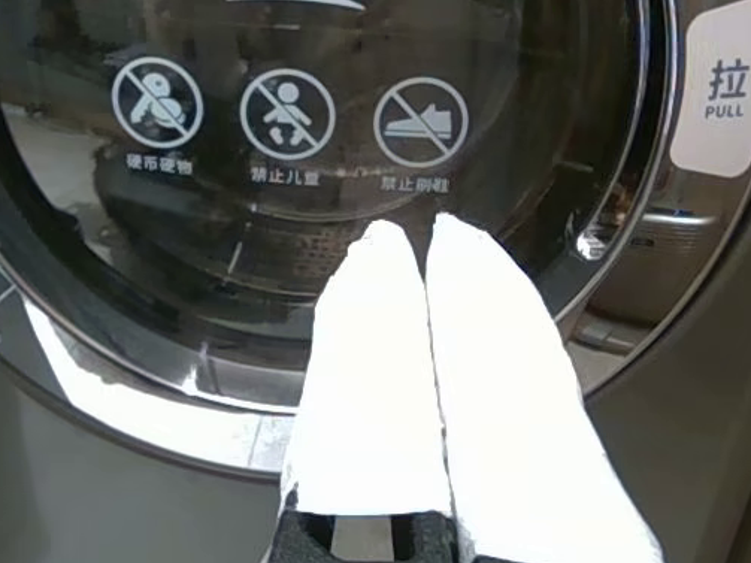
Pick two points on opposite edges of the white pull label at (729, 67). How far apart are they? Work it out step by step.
Real size ≈ 9.4 cm
Endpoints: (714, 175), (739, 1)
Apparent size = √((739 − 714)² + (175 − 1)²) = 176 px
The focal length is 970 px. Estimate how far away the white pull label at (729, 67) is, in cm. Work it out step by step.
Depth = focal length × real size / apparent size = 970 × 9.4 / 176 = 51.8 cm
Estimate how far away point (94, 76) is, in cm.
54.9
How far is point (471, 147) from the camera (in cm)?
55.6
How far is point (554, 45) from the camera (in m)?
0.526
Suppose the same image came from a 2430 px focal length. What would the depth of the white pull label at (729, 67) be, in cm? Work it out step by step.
Depth = focal length × real size / apparent size = 2430 × 9.4 / 176 = 129.8 cm
